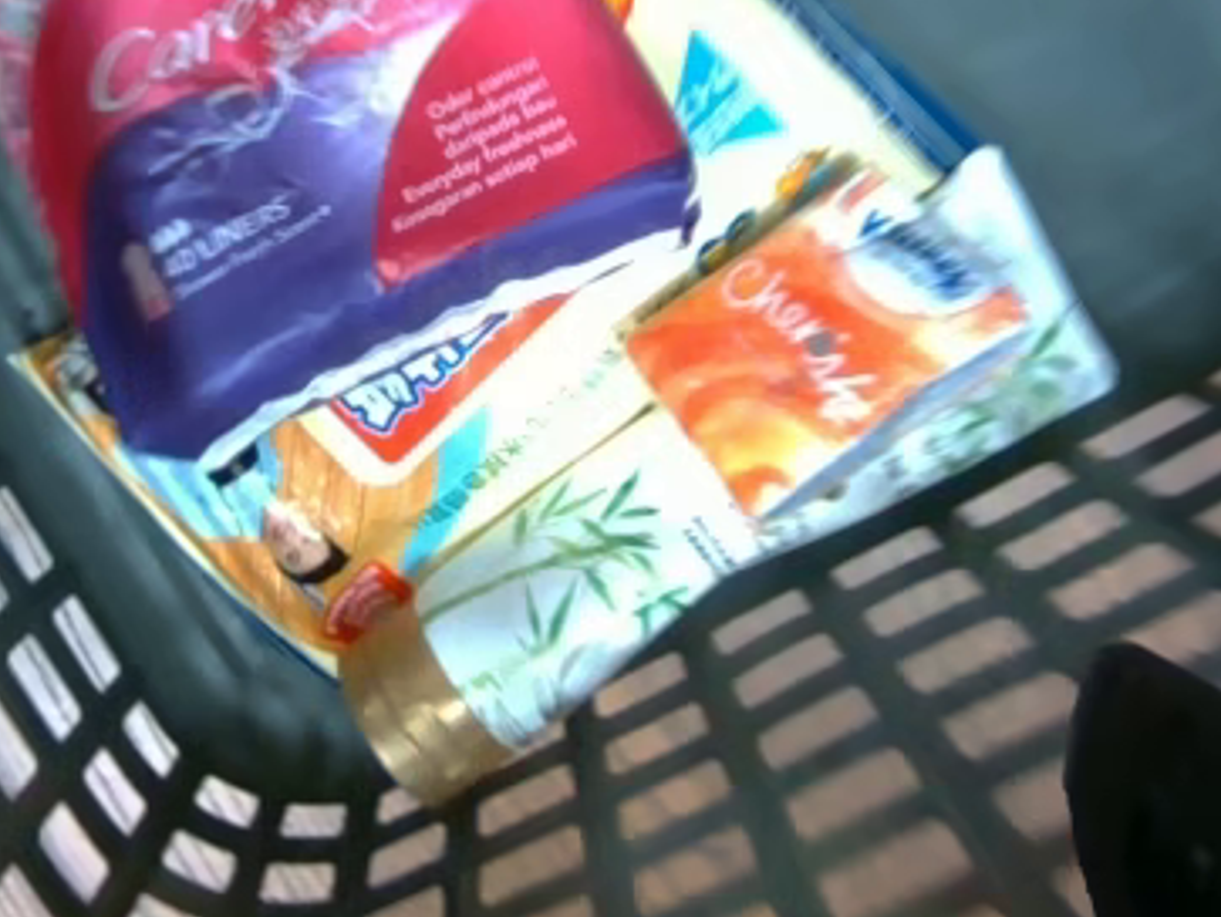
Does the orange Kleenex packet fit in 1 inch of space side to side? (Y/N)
N
